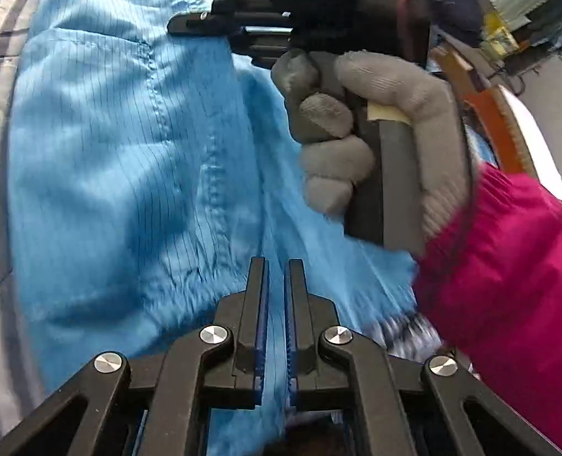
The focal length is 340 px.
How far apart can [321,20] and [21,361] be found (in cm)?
23.6

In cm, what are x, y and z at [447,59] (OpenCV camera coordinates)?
(105.0, -100.9, 171.9)

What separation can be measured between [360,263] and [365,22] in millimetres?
183

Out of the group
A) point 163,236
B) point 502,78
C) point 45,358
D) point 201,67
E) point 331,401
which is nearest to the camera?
point 331,401

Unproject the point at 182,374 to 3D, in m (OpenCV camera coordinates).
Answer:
(-0.022, 0.034, 0.069)

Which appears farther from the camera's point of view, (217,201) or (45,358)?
(217,201)

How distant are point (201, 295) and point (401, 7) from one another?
18.6cm

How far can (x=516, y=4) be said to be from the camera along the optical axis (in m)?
1.43

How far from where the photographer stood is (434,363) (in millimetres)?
71

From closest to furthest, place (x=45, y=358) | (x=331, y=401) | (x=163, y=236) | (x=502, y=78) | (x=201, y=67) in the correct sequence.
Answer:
(x=331, y=401) < (x=45, y=358) < (x=163, y=236) < (x=201, y=67) < (x=502, y=78)

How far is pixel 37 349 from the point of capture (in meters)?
0.12

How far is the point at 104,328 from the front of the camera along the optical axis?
0.15 meters

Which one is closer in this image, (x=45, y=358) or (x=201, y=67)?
(x=45, y=358)

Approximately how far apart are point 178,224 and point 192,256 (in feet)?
0.07

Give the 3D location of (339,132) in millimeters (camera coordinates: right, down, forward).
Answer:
(30, -47, 162)

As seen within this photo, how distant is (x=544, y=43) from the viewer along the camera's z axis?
159.3 cm

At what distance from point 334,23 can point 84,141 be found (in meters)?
0.15

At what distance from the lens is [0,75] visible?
0.14 metres

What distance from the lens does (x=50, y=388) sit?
11.9 cm

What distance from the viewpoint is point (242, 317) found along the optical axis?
9.4cm

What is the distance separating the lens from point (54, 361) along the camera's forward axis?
12.5cm

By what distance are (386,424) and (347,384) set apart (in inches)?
0.70

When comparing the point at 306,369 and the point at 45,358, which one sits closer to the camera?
the point at 306,369
